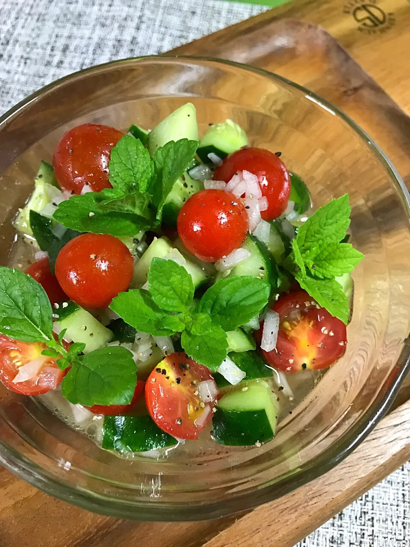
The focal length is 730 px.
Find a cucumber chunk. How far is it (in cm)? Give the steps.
Position in the image: (134, 434)
Edge pixels: (103, 430), (177, 441)
Size in the image = √((177 − 103)² + (441 − 430)²) = 75 px
Real size ≈ 2.3 cm
Distance from the camera = focal length × real size / size in the image = 730 × 2.3 / 75 = 22.4 cm
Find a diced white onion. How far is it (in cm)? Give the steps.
Position in the image: (270, 331)
Edge pixels: (267, 350), (272, 310)
Size in the image = √((272 − 267)² + (350 − 310)²) = 40 px
Real size ≈ 1.3 cm
Distance from the camera = focal length × real size / size in the image = 730 × 1.3 / 40 = 23.7 cm
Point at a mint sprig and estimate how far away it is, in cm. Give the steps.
Position in the image: (129, 190)
Edge pixels: (72, 229), (196, 141)
Size in the image = √((196 − 72)² + (229 − 141)²) = 152 px
Real size ≈ 4.6 cm
Distance from the camera = focal length × real size / size in the image = 730 × 4.6 / 152 = 22.1 cm
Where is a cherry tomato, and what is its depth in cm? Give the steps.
Position in the image: (304, 335)
Edge pixels: (284, 295), (323, 368)
Size in the image = √((323 − 284)² + (368 − 295)²) = 83 px
Real size ≈ 2.6 cm
Distance from the camera = focal length × real size / size in the image = 730 × 2.6 / 83 = 22.9 cm
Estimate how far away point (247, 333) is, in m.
0.23
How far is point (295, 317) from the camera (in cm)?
22.9
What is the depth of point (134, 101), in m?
0.28
